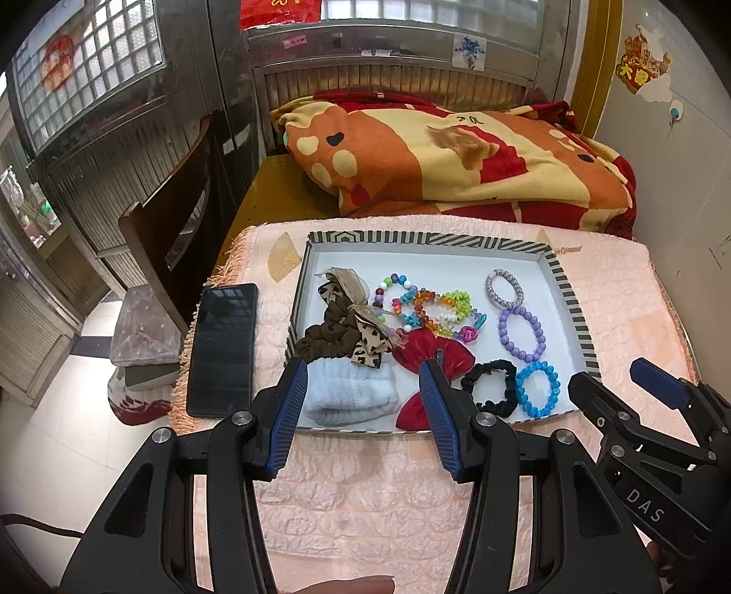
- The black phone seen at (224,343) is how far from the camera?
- ~27.3 cm
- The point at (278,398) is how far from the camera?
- ~8.9 cm
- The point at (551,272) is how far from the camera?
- ~31.7 cm
